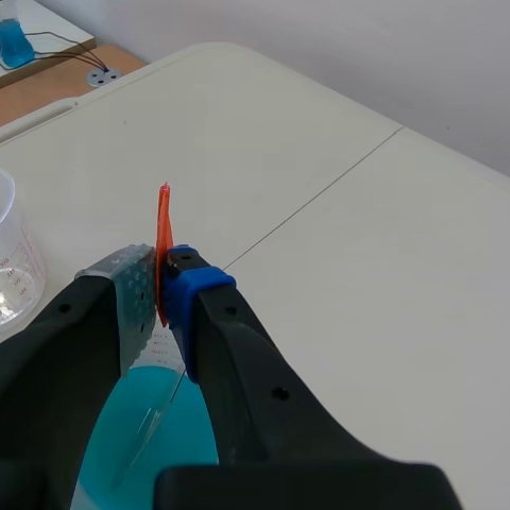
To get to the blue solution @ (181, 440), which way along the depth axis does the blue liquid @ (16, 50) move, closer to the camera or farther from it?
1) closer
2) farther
1
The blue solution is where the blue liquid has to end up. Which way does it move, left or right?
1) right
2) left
1
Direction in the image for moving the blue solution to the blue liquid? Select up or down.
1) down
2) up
2
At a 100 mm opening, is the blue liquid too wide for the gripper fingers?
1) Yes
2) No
2
